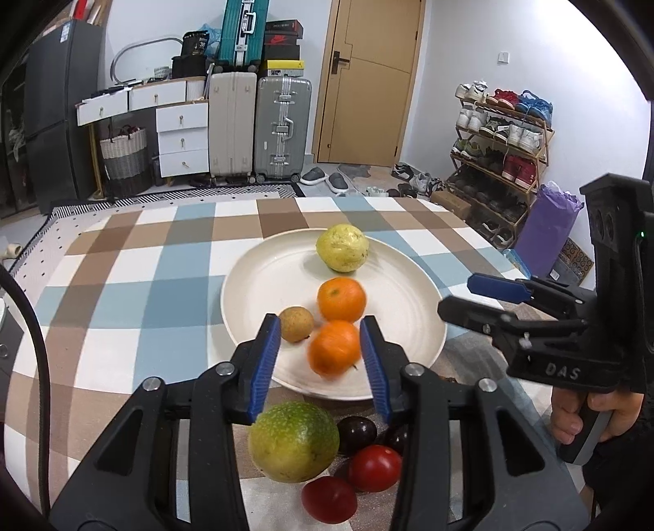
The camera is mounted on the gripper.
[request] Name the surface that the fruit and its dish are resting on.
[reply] A table with a checked tablecloth
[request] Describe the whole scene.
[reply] A black gripper with blue-tipped jaws reaches over a table where fruit sits on and around a pale plate, while a hand holds another similar gripper at the right. Behind the table are suitcases, a white desk with drawers, a wooden door and a rack full of shoes.
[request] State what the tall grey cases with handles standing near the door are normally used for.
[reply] They are used for carrying clothes and belongings when travelling.
[request] Checking: how far is the point at x=421, y=128 from my camera right now, in cm?
[reply] around 220.7 cm
